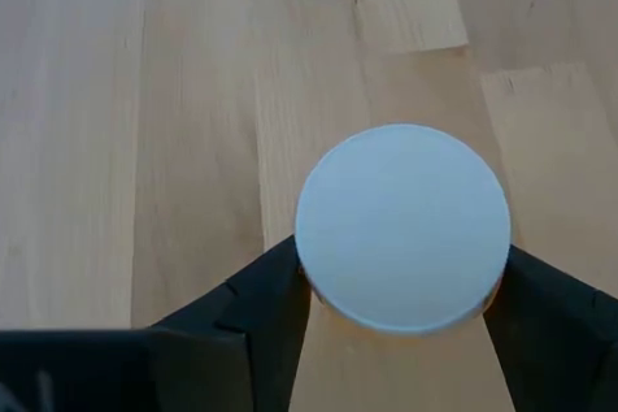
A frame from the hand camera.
I need the width of the white cap.
Maybe 44 mm.
Estimate how far from the lens the white cap is.
The camera is 88 mm from the white cap.
